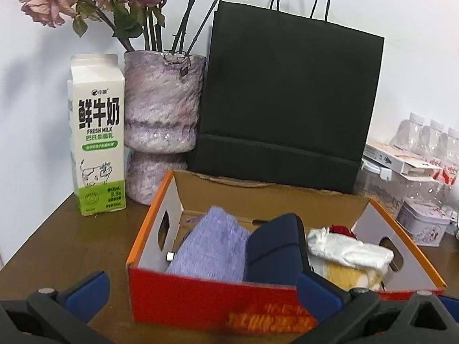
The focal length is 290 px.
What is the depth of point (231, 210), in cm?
44.4
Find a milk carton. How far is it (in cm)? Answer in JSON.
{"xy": [97, 85], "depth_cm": 34.3}
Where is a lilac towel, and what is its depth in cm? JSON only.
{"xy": [212, 251], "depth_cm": 31.6}
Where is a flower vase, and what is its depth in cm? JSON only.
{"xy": [162, 83], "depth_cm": 36.8}
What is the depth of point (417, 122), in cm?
43.9
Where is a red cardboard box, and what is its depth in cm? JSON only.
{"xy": [188, 303], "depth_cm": 23.4}
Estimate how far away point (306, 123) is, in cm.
39.2
